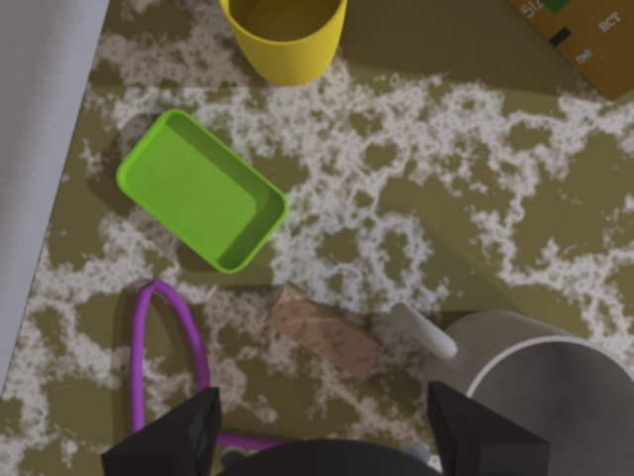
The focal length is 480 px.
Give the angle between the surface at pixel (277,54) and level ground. roughly 90 deg
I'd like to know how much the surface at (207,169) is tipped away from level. roughly 0 deg
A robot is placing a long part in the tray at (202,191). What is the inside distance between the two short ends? roughly 8.3 centimeters
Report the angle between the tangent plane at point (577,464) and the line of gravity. roughly 1 deg
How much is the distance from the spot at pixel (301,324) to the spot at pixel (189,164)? roughly 10.8 centimeters
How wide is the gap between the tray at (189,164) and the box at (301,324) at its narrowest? roughly 2.4 centimeters
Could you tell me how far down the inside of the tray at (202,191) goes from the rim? roughly 0.8 centimeters
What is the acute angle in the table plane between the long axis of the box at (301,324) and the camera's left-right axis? roughly 30 deg
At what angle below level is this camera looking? roughly 89 deg
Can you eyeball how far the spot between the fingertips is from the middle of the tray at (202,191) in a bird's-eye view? roughly 9.5 centimeters
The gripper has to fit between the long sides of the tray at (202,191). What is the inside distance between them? roughly 5.1 centimeters
